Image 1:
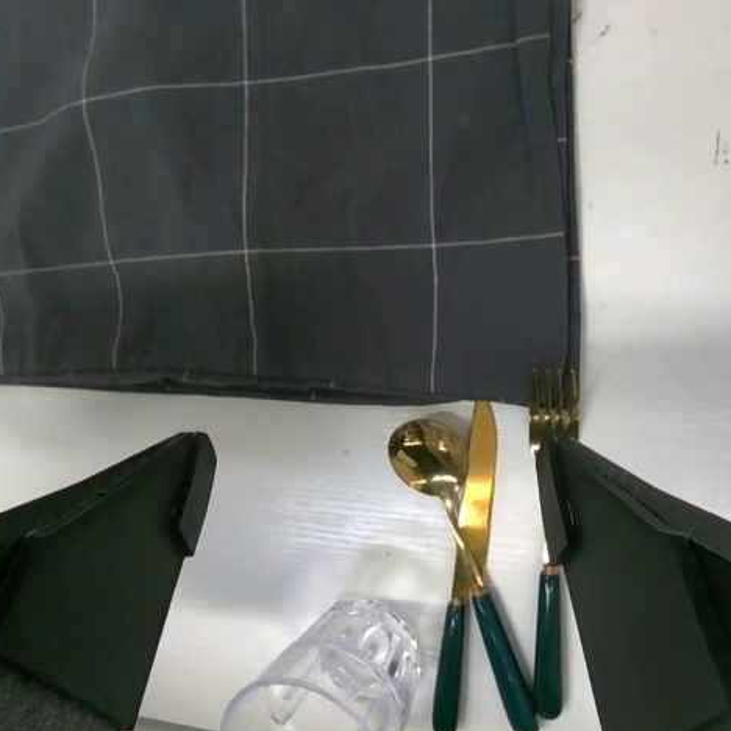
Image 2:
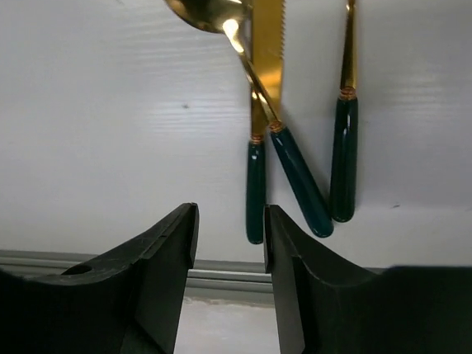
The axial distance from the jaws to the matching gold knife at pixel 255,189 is 4 centimeters.
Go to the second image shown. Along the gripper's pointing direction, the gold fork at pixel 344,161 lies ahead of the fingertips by 4 centimeters.
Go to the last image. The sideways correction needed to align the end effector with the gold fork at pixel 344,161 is 6 centimeters right.
